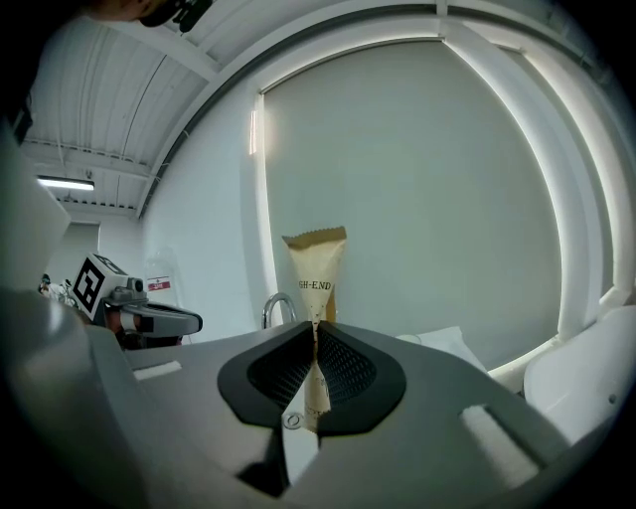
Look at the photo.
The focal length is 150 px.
What depth does the camera see the surface at (428, 204) at? 0.494 m
I'd like the distance from the camera to the surface at (267, 119). 0.823 m
Distance, the surface at (398, 294) to the surface at (411, 168)? 0.514 m
